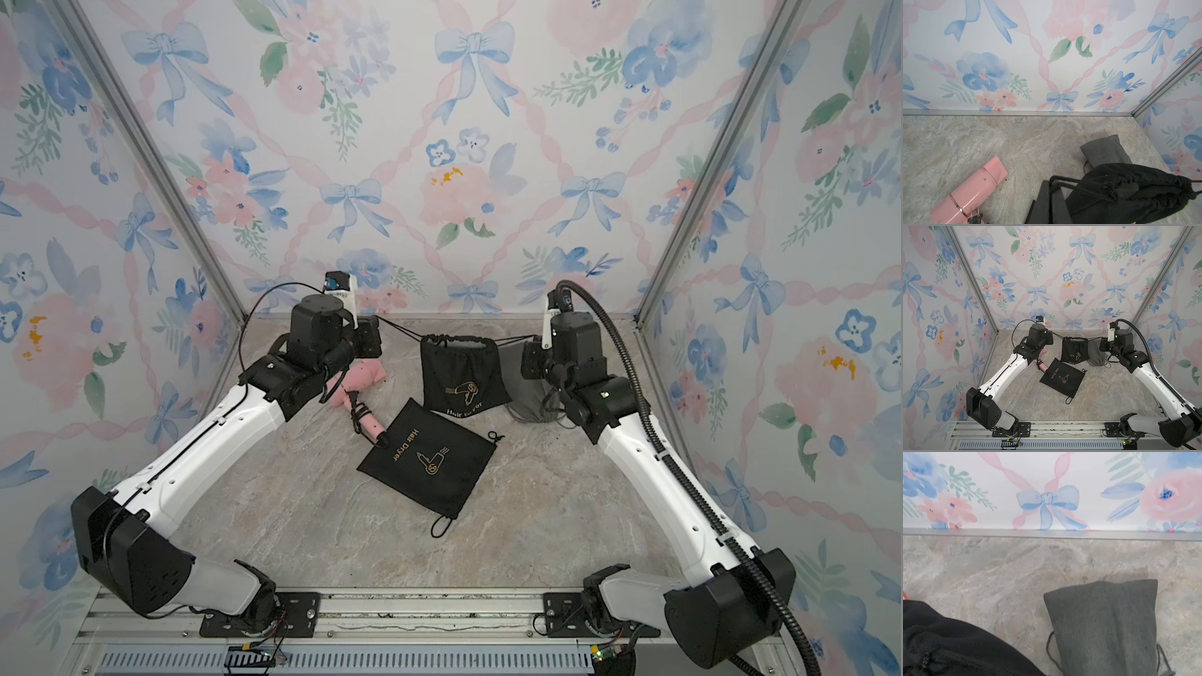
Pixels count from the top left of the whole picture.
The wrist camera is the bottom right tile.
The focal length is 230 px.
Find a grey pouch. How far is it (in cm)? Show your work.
Position in the image: (1104, 644)
Endpoints: (1060, 664), (1157, 661)
Size in pixels = √((1157 − 1060)² + (664 − 661)²) = 97 px
Actual size ≈ 14.8 cm
Depth = focal length × actual size ÷ size in pixels = 230 × 14.8 ÷ 97 = 35.1 cm
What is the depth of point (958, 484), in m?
0.480
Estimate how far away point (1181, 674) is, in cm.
38.5
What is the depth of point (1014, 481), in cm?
46.1
